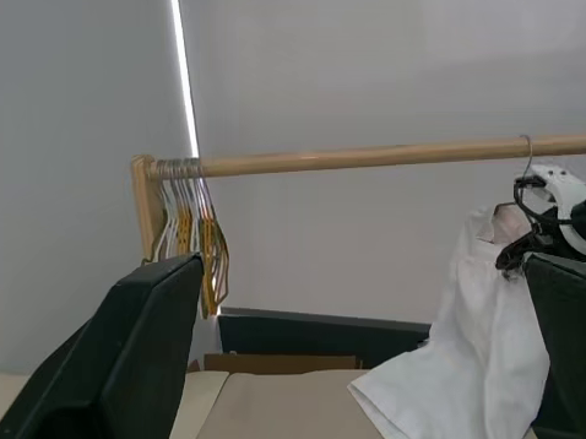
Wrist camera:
Tell me how far into the scene the wooden rail @ [390, 157] sits, measured from the camera.
[A] 0.637 m
[B] 0.409 m
[C] 0.263 m
[A] 0.637 m
What is the direct line distance between point [477, 412] and the wooden rail @ [390, 157]?
[A] 0.336 m
[B] 0.572 m
[A] 0.336 m
Point [542, 305] or point [477, 412]: which one is farther away from the camera?
[A] point [477, 412]
[B] point [542, 305]
[A] point [477, 412]
Point [457, 399] — depth?
[A] 0.303 m
[B] 1.061 m
[C] 0.567 m
[C] 0.567 m
Judging by depth only, is point [472, 305] nearer to the viewer than point [115, 315]?
[A] No
[B] Yes
[A] No
How far from the camera would you say point [196, 227] is?
[A] 1.079 m
[B] 0.715 m
[B] 0.715 m
quick q: point [207, 394] under 1 m from the cam?
[A] No
[B] Yes
[B] Yes
